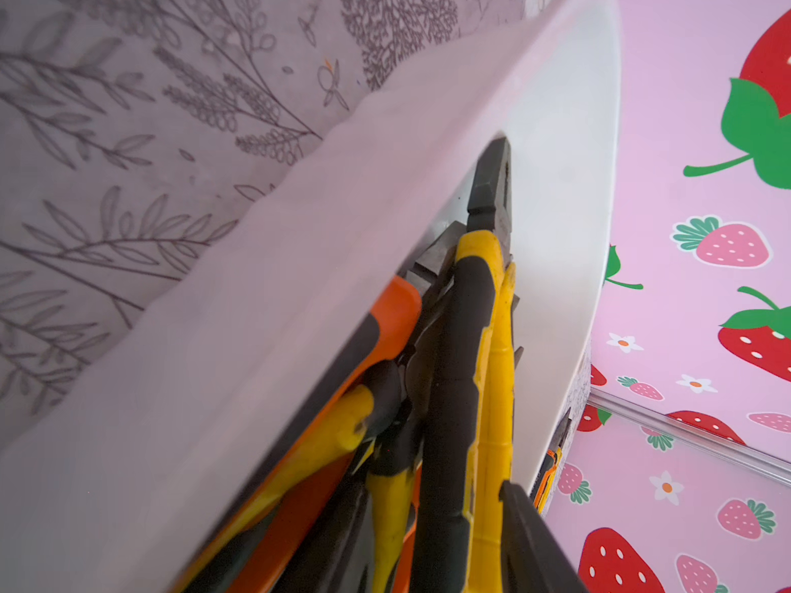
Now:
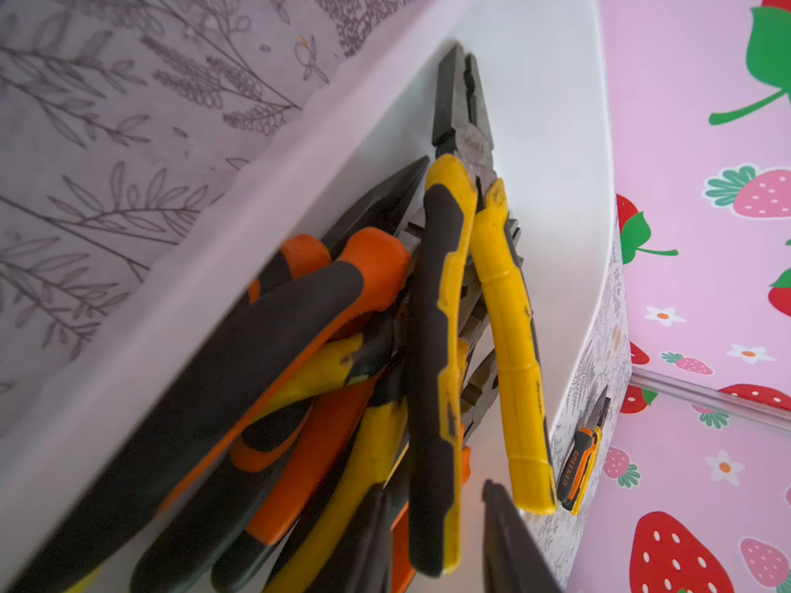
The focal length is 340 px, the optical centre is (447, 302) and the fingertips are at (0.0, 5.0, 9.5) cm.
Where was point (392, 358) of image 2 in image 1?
[399, 416]
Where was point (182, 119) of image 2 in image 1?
[191, 141]
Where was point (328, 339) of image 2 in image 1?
[339, 397]
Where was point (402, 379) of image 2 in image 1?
[412, 440]
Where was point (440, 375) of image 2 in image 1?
[468, 450]
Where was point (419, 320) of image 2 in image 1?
[449, 391]
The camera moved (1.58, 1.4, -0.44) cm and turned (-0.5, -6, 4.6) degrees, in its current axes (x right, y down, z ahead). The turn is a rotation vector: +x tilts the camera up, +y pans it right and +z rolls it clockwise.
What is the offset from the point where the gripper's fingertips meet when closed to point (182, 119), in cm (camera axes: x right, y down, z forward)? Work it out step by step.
In image 1: (191, 141)
Lens distortion: small
Corrected for the turn = (191, 141) rotated by (0.5, 6, -4.6) degrees = (231, 167)
Parallax in x = 231 - 182 = 49 px
Pixels from centre = 231 - 447 = -216 px
Depth = (focal length * move right - pixels from centre * move ahead) / parallax = (340 * 1.58 - (-216) * (-0.44)) / 49 = (537.2 - 95.04) / 49 = 442.16 / 49 = 9.0 cm
Right of the camera ~ -7.0 cm
Down from the camera ~ -4.6 cm
Offset = (right, down, depth) - fingertips = (-7.0, -4.6, 9.0) - (0.0, 5.0, 9.5) = (-7.0, -9.6, -0.5) cm
Between the fingers? no
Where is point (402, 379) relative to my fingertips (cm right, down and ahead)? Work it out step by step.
In image 1: (412, 440)
Lens distortion: small
Corrected for the turn = (412, 440) rotated by (0.5, 6, -4.6) degrees = (459, 437)
Parallax in y = 437 - 379 = 58 px
Pixels from centre = 437 - 302 = 135 px
Depth = (focal length * move down - pixels from centre * move ahead) / parallax = (340 * 1.4 - 135 * (-0.44)) / 58 = (476 - (-59.4)) / 58 = 535.4 / 58 = 9.2 cm
Right of the camera ~ -1.2 cm
Down from the camera ~ 1.9 cm
Offset = (right, down, depth) - fingertips = (-1.2, 1.9, 9.2) - (0.0, 5.0, 9.5) = (-1.2, -3.1, -0.3) cm
Between the fingers? no
